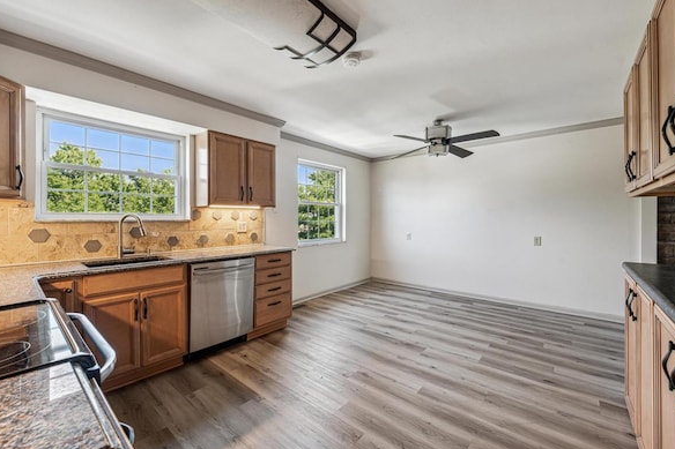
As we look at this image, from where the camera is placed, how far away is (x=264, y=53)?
225cm

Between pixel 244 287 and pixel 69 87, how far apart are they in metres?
2.16

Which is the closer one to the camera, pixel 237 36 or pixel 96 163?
pixel 237 36

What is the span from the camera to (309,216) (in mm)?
4916

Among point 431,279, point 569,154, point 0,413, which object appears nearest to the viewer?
point 0,413

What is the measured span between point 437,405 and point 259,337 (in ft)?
6.32

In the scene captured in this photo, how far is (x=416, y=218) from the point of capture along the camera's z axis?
5.37 m

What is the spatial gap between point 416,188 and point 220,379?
419cm

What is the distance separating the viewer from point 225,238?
359 centimetres

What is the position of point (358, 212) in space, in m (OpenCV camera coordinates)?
(0.41, -0.23, 5.74)

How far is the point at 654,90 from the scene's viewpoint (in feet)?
4.62

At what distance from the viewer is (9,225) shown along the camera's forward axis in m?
2.21

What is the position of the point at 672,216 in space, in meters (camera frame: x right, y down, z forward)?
(3.22, -0.08, 2.88)

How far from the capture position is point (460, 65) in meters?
2.40

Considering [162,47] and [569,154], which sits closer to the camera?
[162,47]

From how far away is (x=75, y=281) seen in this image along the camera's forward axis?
81.1 inches

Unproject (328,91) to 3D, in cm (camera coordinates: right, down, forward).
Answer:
(-8, -130, 292)

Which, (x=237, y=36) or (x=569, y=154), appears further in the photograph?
(x=569, y=154)

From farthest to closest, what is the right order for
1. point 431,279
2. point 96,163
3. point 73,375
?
point 431,279 → point 96,163 → point 73,375

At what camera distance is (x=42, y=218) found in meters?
2.37

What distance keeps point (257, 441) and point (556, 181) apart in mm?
4491

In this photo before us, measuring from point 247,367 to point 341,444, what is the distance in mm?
1179

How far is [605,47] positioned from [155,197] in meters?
4.05
